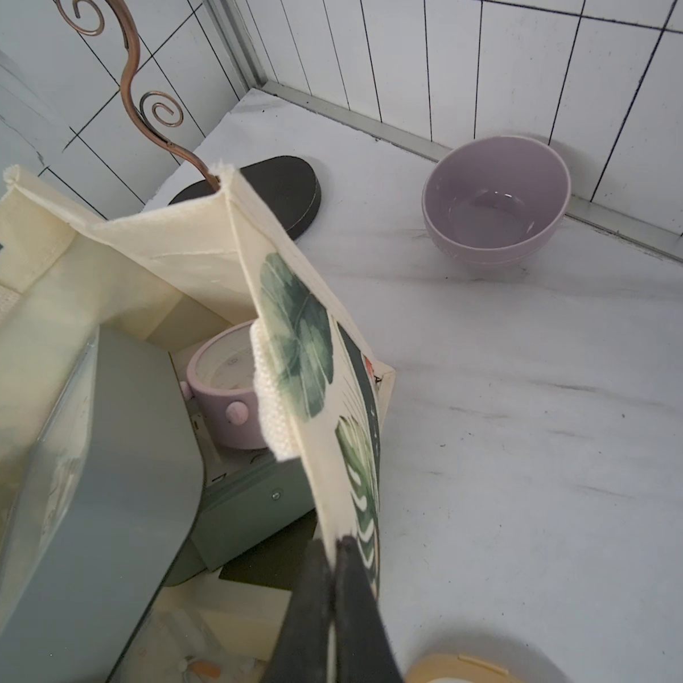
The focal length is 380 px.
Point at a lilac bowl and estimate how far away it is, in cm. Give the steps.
Position in the image: (497, 190)
Opposite edges: (488, 137), (506, 265)
Apparent span = √((506 − 488)² + (265 − 137)²) = 129 px
True span ≈ 11.5 cm
Depth = focal length × true span ÷ apparent span = 380 × 11.5 ÷ 129 = 33.9 cm
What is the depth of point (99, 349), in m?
0.192
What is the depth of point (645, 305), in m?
0.313
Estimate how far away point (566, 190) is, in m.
0.305
